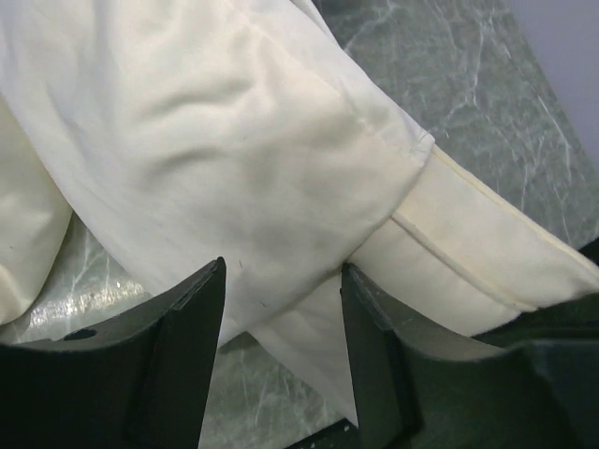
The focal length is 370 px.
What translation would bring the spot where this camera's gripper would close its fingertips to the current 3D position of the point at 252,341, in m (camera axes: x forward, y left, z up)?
(0.229, 0.042, -0.101)

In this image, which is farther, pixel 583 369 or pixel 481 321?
pixel 481 321

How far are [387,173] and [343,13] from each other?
0.502m

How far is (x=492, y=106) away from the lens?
1.881ft

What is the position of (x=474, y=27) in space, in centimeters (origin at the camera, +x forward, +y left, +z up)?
(61.3, -29.9, 33.8)

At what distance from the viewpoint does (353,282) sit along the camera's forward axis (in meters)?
0.127

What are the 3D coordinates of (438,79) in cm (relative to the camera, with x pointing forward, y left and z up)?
(55.6, -21.5, 22.5)

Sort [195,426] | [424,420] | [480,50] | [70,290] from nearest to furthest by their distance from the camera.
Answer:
1. [424,420]
2. [195,426]
3. [70,290]
4. [480,50]

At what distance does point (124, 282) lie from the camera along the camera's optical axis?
14.15 inches

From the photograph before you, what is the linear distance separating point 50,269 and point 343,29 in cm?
48.3

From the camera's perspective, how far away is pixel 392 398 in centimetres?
7.3

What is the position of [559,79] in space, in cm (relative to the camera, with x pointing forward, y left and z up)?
(63.1, -45.5, 25.6)

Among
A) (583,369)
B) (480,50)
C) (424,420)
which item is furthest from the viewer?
(480,50)

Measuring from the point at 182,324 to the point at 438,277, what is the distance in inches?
3.83

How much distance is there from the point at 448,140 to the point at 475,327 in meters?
0.439

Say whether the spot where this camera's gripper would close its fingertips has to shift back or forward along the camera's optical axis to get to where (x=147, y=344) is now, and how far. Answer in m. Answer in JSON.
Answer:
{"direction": "back", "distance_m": 0.074}

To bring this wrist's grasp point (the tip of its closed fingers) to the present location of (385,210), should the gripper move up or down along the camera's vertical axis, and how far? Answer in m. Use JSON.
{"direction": "up", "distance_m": 0.024}

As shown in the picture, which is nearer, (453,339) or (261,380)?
(453,339)

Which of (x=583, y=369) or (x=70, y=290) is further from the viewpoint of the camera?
(x=70, y=290)

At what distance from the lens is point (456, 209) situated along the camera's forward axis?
0.459 ft

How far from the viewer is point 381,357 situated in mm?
83

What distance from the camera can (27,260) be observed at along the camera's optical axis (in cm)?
32.7

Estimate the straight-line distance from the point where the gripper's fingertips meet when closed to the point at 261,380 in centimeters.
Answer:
26.3

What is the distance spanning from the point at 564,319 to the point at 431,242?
6.0 cm

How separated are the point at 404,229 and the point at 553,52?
0.703m

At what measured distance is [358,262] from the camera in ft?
0.504

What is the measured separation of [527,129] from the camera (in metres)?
0.581
